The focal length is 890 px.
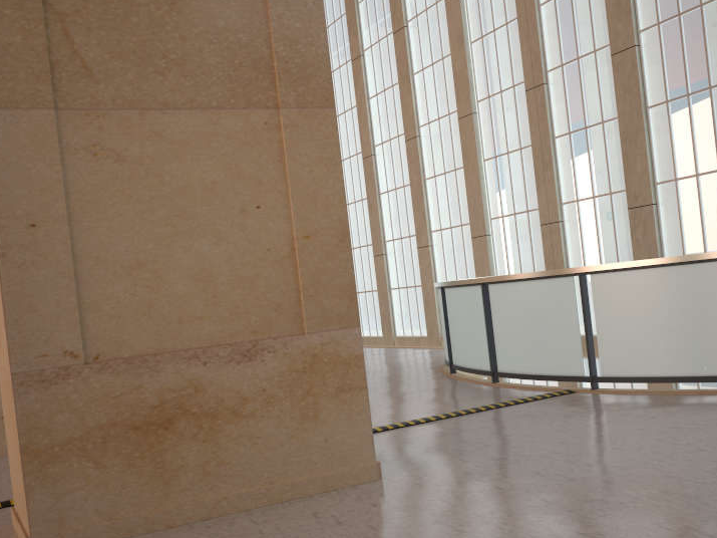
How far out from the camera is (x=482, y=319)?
14705 mm

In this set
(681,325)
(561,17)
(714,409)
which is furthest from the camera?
(561,17)

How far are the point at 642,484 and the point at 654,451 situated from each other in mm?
1229

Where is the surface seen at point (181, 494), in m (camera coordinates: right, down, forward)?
(-1.49, 1.90, 7.56)

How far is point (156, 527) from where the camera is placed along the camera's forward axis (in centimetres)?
743

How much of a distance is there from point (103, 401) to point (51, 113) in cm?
236

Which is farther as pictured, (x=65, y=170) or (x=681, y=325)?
(x=681, y=325)

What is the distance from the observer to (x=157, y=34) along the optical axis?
25.6 ft

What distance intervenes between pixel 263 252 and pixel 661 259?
5.75 m

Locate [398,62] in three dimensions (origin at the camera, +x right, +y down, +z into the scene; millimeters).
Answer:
(1312, -6672, 28931)

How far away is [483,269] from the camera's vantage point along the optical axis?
25.5 m

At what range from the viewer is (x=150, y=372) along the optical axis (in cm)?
753

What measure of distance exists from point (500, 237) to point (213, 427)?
18.0 metres

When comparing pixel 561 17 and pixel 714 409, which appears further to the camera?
pixel 561 17

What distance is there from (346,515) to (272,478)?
1.02m

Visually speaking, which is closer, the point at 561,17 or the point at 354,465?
the point at 354,465

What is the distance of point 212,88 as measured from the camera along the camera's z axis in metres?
7.96

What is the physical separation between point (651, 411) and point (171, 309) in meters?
5.75

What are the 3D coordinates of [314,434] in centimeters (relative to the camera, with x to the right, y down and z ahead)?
(-40, 151, 810)

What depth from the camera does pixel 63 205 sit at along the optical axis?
7.34 metres

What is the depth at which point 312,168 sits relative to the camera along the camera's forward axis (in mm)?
8273

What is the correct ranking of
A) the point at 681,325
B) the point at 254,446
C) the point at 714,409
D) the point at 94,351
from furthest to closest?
the point at 681,325 → the point at 714,409 → the point at 254,446 → the point at 94,351

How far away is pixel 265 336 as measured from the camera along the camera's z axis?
8004 millimetres
